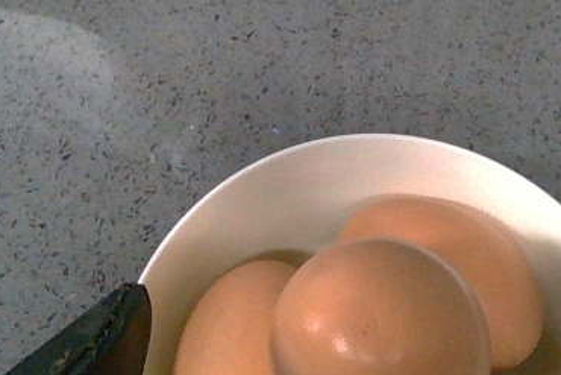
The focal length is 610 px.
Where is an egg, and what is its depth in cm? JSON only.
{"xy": [381, 356], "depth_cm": 9.7}
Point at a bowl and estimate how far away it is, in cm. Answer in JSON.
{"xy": [287, 202], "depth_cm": 16.2}
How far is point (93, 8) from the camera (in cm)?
26.3
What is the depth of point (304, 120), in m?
0.23
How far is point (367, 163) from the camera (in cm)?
16.0
